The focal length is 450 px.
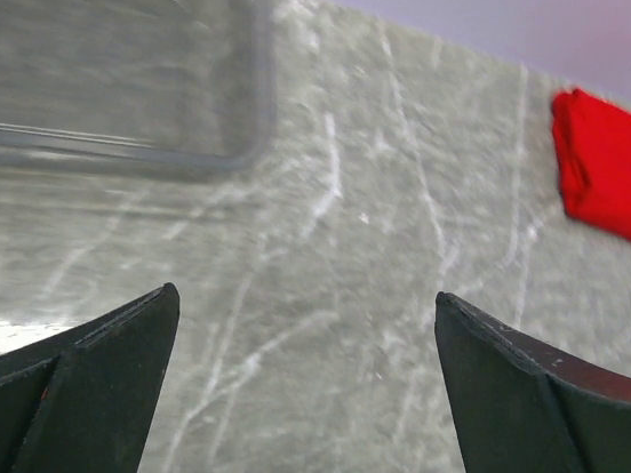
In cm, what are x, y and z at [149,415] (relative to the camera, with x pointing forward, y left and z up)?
(12.8, 4.8, -5.2)

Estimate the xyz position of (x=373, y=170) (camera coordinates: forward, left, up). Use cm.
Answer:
(49.4, -6.4, 7.2)

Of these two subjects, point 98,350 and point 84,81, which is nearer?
point 98,350

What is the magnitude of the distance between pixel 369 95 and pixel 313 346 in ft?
0.991

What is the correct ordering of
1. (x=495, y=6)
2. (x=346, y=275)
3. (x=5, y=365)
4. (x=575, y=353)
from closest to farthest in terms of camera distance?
1. (x=5, y=365)
2. (x=346, y=275)
3. (x=575, y=353)
4. (x=495, y=6)

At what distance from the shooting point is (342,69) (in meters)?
0.528

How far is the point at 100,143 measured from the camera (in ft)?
1.276

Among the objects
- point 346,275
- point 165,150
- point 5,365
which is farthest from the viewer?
point 346,275

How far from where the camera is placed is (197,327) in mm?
374

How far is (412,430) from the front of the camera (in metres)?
0.408

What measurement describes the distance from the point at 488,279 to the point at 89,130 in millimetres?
432

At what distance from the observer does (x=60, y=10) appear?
0.427 meters

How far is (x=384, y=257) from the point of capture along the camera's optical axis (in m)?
0.462

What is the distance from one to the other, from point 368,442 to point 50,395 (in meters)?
0.358

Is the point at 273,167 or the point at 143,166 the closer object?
the point at 143,166

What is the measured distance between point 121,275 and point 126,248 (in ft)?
0.079

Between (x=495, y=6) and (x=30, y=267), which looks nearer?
(x=30, y=267)

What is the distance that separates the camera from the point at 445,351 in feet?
0.448

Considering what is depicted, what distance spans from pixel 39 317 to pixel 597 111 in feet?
2.273

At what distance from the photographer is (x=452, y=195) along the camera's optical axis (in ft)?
1.715

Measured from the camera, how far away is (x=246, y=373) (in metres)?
0.375

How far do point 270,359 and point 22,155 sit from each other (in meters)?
0.267

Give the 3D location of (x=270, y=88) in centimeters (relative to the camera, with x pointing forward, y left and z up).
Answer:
(48.2, 4.8, 15.8)
